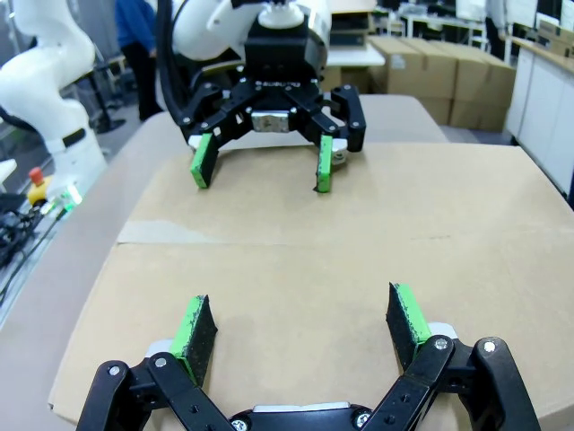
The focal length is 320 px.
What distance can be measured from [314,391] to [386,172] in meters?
0.17

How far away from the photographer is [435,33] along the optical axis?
379.4 centimetres

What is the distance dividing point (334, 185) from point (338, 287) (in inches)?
3.75

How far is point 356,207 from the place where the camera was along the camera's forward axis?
0.21m

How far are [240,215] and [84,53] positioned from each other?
63.6 centimetres

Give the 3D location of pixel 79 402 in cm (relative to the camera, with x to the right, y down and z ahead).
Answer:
(-9.7, 8.3, 11.3)

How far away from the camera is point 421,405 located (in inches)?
2.72

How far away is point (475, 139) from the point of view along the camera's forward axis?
215.8 centimetres

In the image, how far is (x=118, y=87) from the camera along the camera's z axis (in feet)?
11.07

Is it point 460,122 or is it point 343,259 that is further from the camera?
point 460,122

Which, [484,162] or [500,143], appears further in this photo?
[500,143]

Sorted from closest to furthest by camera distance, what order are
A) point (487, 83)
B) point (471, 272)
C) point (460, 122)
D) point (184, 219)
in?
point (471, 272)
point (184, 219)
point (487, 83)
point (460, 122)

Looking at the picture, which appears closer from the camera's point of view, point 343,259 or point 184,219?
point 343,259

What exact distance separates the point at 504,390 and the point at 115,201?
48.9cm

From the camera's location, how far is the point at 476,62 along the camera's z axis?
192.8 cm

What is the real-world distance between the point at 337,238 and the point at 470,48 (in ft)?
10.07

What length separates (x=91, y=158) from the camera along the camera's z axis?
0.60 m

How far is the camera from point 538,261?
14.9 centimetres

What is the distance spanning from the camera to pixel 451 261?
0.16 m

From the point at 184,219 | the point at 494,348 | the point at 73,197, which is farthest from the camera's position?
the point at 73,197

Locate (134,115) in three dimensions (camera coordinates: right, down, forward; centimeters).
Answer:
(-166.3, -116.9, 315.5)

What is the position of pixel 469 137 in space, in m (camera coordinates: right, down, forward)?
(1.397, -0.653, 2.181)

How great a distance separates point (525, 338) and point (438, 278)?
0.06 meters
